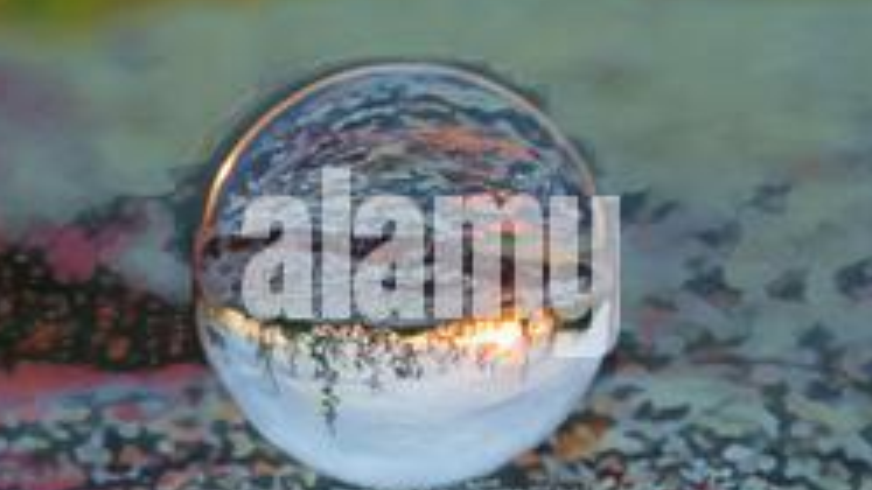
1. Looking at the crystal ball at <404, 274>, how wide is it in inches? Answer in a sentence.
For the crystal ball at <404, 274>, the width is 3.1 inches.
2. Tell me how far into the scene the crystal ball at <404, 274> sits, measured from the camera. Use inches. Answer in a sentence.
The distance between the lens and the crystal ball at <404, 274> is 20.0 inches.
